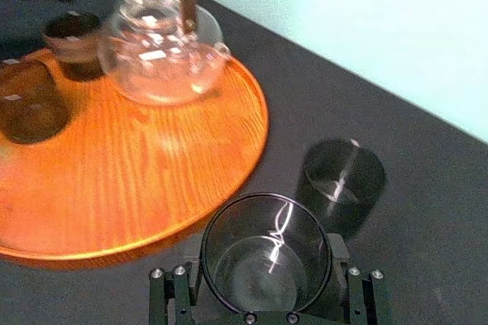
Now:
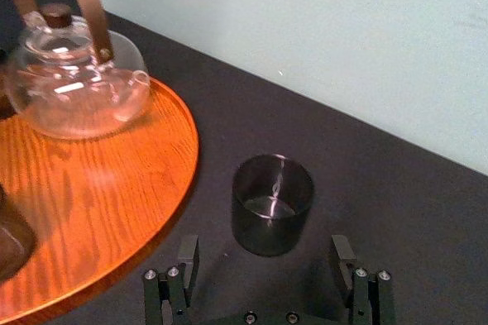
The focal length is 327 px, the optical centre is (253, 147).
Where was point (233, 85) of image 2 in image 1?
[305, 67]
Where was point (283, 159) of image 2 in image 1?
[356, 147]
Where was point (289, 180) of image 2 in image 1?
[358, 168]
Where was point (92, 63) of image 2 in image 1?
[176, 33]
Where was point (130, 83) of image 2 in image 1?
[208, 56]
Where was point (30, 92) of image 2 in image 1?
[119, 56]
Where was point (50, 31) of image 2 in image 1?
[141, 2]
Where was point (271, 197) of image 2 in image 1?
[336, 182]
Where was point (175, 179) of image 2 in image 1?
[242, 153]
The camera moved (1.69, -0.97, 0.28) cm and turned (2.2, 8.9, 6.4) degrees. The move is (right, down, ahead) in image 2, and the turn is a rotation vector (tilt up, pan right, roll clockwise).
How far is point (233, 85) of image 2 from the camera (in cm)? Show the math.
Match in image 1: (305, 67)
Lens distortion: small
Without the rotation = (305, 67) rotated by (-2.2, -8.9, -6.4) degrees = (245, 79)
Parallax in x = 245 - 233 = 12 px
Pixels from centre = 245 - 253 = -8 px
Depth = (focal length * move right - pixels from centre * move ahead) / parallax = (327 * 1.69 - (-8) * 0.28) / 12 = (552.63 - (-2.24)) / 12 = 554.87 / 12 = 46.2 cm
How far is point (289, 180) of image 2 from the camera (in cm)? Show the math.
Match in image 1: (358, 168)
Lens distortion: small
Without the rotation = (358, 168) rotated by (-2.2, -8.9, -6.4) degrees = (307, 171)
Parallax in x = 307 - 289 = 18 px
Pixels from centre = 307 - 253 = 54 px
Depth = (focal length * move right - pixels from centre * move ahead) / parallax = (327 * 1.69 - 54 * 0.28) / 18 = (552.63 - 15.12) / 18 = 537.51 / 18 = 29.9 cm
